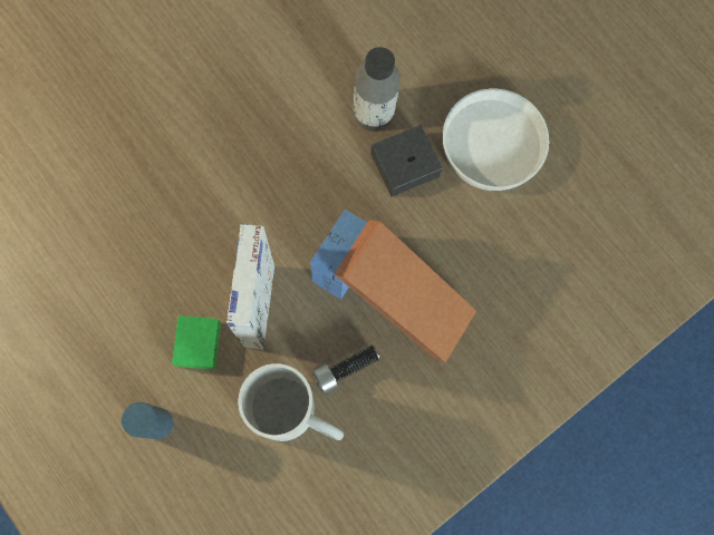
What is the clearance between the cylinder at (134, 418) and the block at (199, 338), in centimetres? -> roughly 4.5 cm
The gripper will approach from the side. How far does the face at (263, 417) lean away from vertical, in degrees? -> roughly 90°
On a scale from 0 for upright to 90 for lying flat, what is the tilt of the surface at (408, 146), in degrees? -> roughly 90°
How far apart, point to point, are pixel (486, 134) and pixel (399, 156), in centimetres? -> roughly 11.1 cm
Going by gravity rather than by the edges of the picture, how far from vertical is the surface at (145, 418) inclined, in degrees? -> roughly 90°
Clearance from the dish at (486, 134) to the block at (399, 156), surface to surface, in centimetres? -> roughly 1.2 cm
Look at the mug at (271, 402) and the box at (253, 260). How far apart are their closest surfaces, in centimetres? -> roughly 3.2 cm
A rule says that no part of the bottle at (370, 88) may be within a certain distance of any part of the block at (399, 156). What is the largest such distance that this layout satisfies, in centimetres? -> roughly 2.1 cm
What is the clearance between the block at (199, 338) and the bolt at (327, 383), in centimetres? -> roughly 10.2 cm
